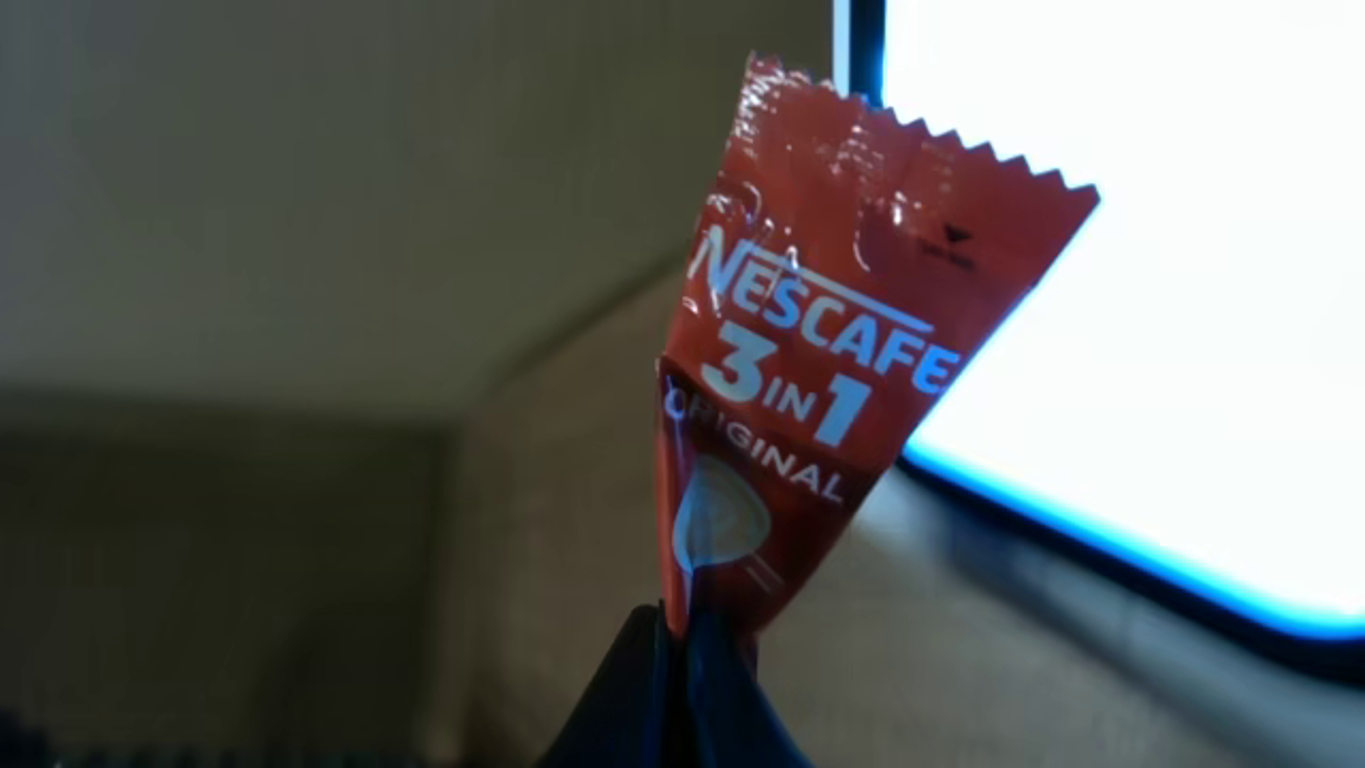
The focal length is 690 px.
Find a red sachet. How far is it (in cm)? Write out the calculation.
Position in the image: (879, 242)
Endpoints: (729, 622), (924, 128)
Size in the image = sqrt((924 - 729)**2 + (622 - 128)**2) = 531 px
Real size ~ 5.6 cm
Depth = focal length * real size / size in the image = 690 * 5.6 / 531 = 7.3 cm
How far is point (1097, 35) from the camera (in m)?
0.151
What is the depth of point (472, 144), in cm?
26.0
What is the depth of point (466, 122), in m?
0.250
